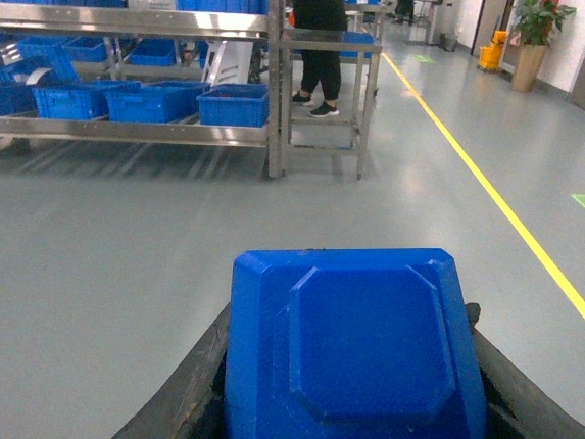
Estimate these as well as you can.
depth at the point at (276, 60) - 2.12 meters
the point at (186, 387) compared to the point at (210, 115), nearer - the point at (186, 387)
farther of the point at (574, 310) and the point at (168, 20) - the point at (168, 20)
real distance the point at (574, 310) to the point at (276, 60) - 1.75 meters
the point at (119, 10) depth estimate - 1.94 meters
